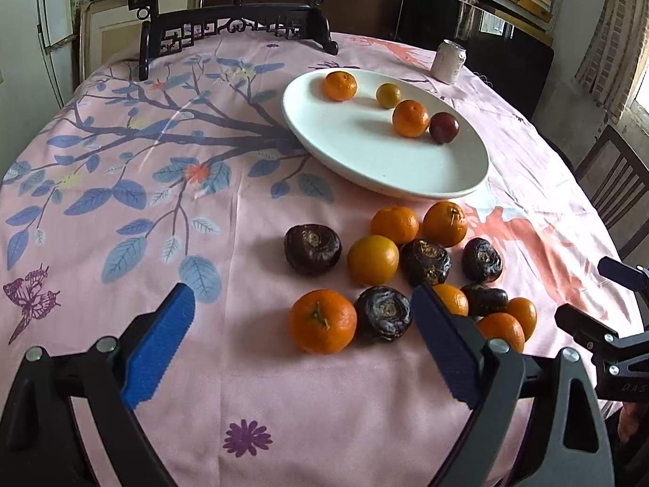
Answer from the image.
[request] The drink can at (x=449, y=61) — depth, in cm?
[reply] About 49.2cm.
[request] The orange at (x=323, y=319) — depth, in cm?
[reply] About 15.0cm.
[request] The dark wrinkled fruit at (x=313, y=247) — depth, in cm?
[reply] About 19.9cm.
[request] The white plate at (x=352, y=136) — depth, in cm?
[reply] About 31.5cm.
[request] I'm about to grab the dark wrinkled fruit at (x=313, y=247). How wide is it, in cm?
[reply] 4.0cm or so.
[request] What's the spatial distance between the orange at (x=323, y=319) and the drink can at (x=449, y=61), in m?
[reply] It's about 0.577m.
